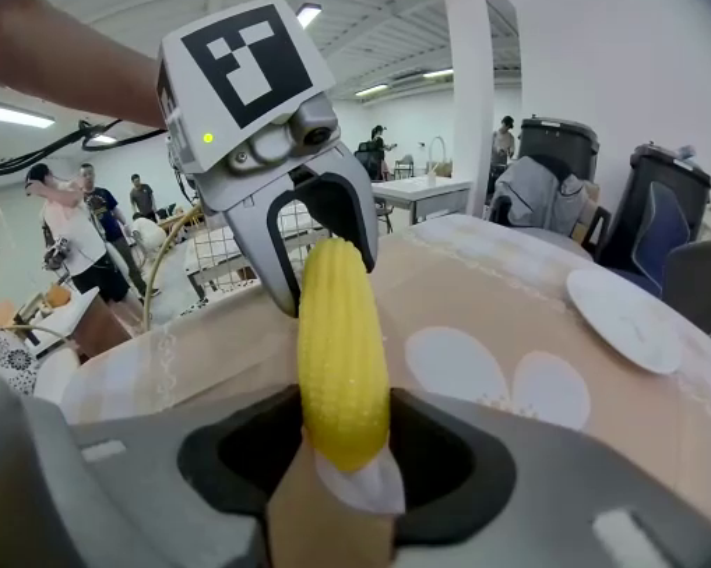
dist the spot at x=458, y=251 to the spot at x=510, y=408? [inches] 7.9 inches
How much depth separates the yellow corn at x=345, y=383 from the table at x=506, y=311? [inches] 3.2 inches
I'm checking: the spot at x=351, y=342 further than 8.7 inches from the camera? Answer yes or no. no
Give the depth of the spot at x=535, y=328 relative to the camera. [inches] 5.9 inches
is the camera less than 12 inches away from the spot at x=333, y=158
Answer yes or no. yes
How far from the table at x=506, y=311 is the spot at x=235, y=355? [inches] 9.4 inches
